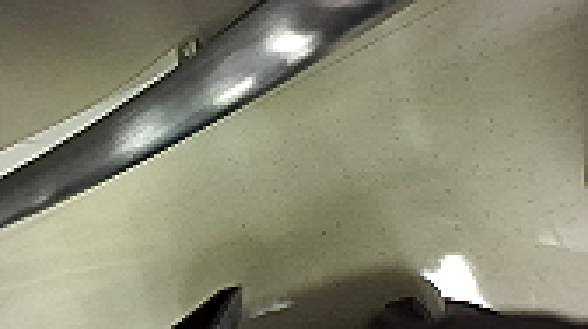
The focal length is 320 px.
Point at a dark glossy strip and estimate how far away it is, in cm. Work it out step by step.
Position in the image: (201, 96)
Opposite edges: (174, 74), (206, 124)
Span in pixels = √((206 − 174)² + (124 − 74)²) = 59 px
Physical span ≈ 5.7 cm
Distance from the camera = focal length × physical span ÷ span in pixels = 320 × 5.7 ÷ 59 = 30.9 cm
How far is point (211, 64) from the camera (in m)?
0.30
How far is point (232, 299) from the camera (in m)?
0.18
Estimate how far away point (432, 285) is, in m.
0.63
